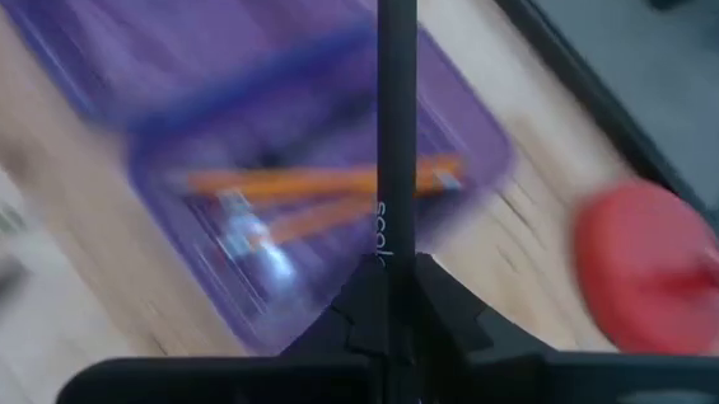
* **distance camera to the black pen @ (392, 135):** 9.6 cm
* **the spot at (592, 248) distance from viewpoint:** 31.4 cm
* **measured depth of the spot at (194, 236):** 22.9 cm
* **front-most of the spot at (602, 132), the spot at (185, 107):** The spot at (185, 107)
